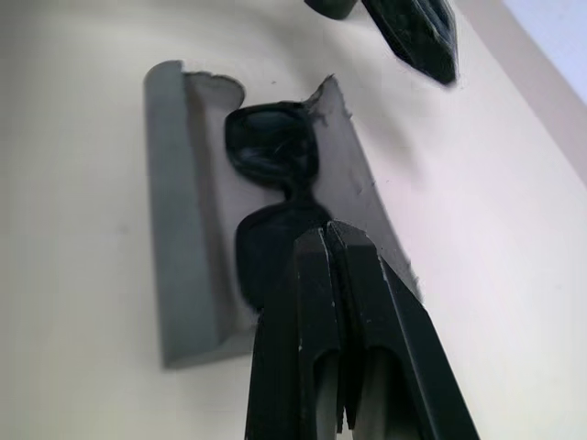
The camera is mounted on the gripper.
### What depth does the camera see the spot at (318, 259) at?
7.2 cm

### Distance of the spot at (342, 342) from the lens?
6.0 cm

### Give me the depth of the spot at (295, 267).
7.1 cm

### What is the Euclidean distance between the spot at (318, 259) and the spot at (379, 290)?
1.3 cm

### Need depth of the spot at (379, 290) from the camera.
6.4 cm

### What's the z-distance of the spot at (340, 269) from the camera?
7.1 cm

### How far away does the spot at (232, 155) sit from the point where this was shot?
21.0 cm

